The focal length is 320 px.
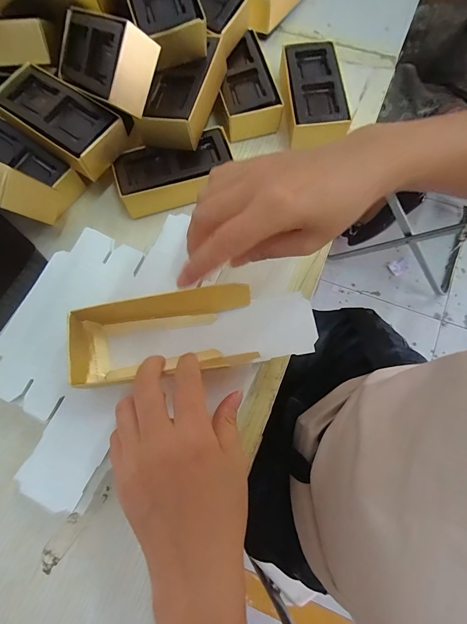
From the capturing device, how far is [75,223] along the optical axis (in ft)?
1.116

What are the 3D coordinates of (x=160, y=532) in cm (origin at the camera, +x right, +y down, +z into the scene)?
(-3.8, 11.5, 15.3)

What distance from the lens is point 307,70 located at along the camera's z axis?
0.361 metres

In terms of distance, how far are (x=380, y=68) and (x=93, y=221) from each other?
374 mm

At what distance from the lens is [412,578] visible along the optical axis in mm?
165

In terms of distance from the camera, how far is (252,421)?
263 millimetres

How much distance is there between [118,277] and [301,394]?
0.934 ft

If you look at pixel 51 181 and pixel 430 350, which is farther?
pixel 430 350

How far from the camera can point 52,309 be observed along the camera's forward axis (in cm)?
26.4

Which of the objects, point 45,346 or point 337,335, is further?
point 337,335

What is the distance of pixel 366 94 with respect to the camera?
38.8 centimetres

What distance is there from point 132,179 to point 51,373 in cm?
19.6

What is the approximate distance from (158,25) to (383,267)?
1.005 meters

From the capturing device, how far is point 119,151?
1.070 ft

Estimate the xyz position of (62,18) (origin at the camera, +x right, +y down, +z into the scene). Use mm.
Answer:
(-163, -276, 324)

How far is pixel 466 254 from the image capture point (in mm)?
1112

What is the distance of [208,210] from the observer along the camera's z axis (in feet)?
0.644

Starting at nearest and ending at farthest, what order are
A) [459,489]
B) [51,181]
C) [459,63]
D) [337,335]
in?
[459,489], [51,181], [337,335], [459,63]

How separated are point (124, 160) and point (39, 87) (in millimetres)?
98

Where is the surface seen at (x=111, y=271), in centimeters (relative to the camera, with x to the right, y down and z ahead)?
(-10.8, -3.3, 27.8)

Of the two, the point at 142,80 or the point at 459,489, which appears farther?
the point at 142,80

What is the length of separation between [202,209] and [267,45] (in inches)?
13.74

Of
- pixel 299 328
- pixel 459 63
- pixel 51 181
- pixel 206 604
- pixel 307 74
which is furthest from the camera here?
pixel 459 63
